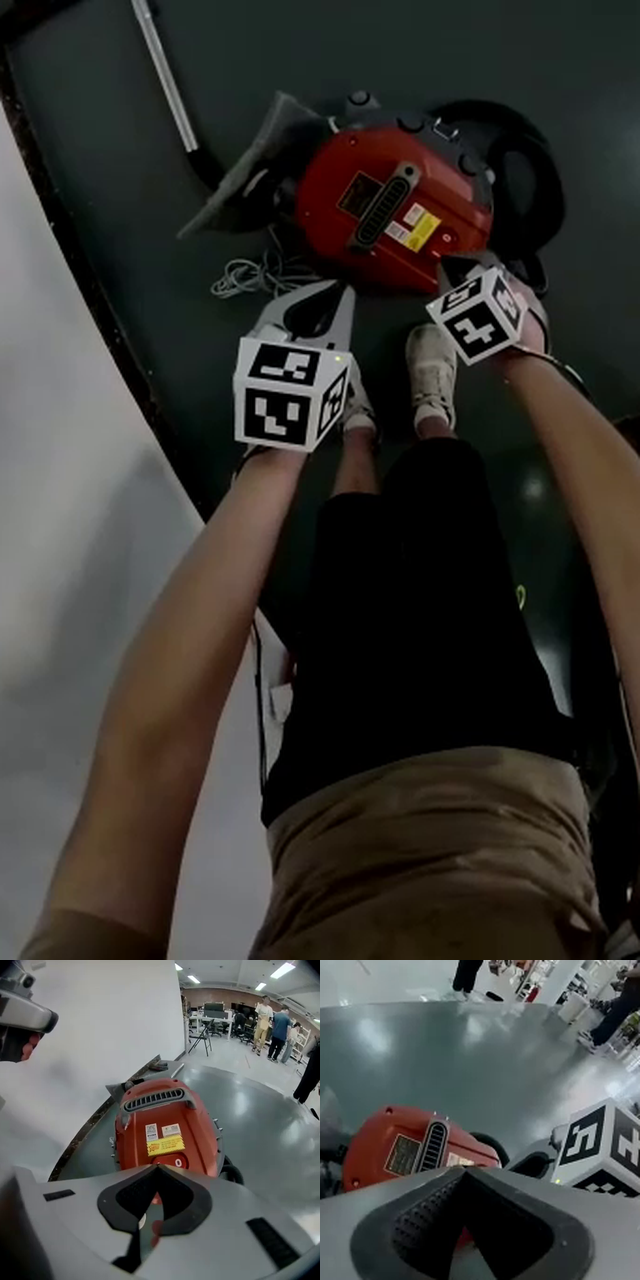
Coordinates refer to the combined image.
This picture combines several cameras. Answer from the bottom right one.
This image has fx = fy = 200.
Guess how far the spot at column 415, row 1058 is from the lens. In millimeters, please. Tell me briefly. 948 millimetres from the camera.
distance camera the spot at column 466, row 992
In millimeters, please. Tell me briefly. Roughly 2129 millimetres.
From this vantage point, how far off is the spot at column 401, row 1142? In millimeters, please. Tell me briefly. Depth: 276 millimetres.
